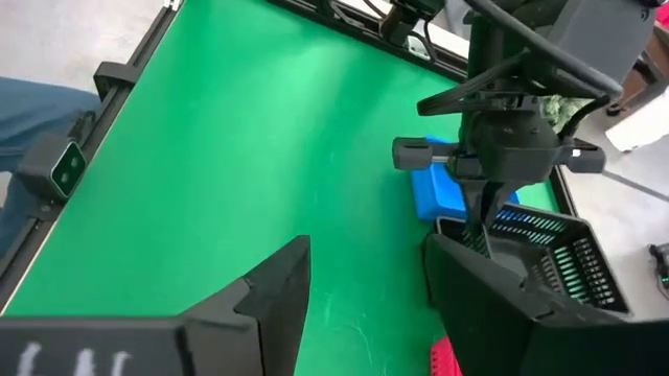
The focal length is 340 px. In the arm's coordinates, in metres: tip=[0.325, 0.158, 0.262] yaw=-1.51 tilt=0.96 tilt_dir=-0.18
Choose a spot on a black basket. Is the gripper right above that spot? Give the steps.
Black basket: at (539, 241)
Going straight down, the gripper lands at: (259, 351)
Gap right in the picture ≈ 0.337 m
Gap up in the picture ≈ 0.136 m
Picture right, in the arm's axes = (cos(yaw), sin(yaw)) = (cos(-1.51), sin(-1.51)) = (0.061, -0.998)
Picture up, in the arm's axes = (-sin(yaw), cos(yaw)) = (0.998, 0.061)
Move = gap right * picture right + gap up * picture up = 0.337 * (0.061, -0.998) + 0.136 * (0.998, 0.061) = (0.156, -0.328) m
Target = tip + move = (0.325, 0.158) + (0.156, -0.328) = (0.481, -0.170) m
Distance to move = sqrt(0.156^2 + (-0.328)^2) = 0.363 m
Lined up (within 0.02 m)? 0.363 >= 0.02, so no
